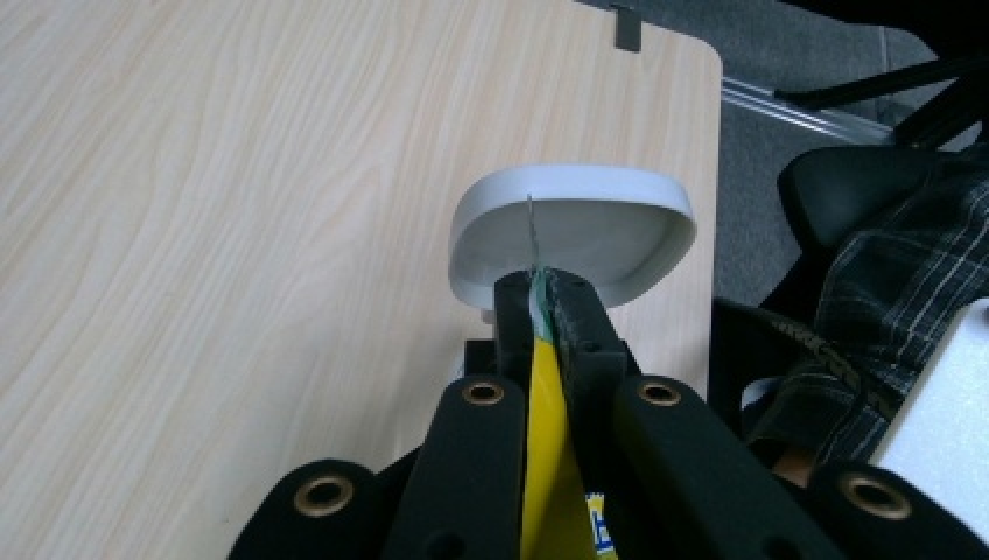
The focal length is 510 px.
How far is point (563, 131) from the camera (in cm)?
37.0
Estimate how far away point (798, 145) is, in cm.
132.2
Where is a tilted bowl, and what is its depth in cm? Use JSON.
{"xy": [570, 229], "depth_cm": 16.1}
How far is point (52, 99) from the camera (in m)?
0.318
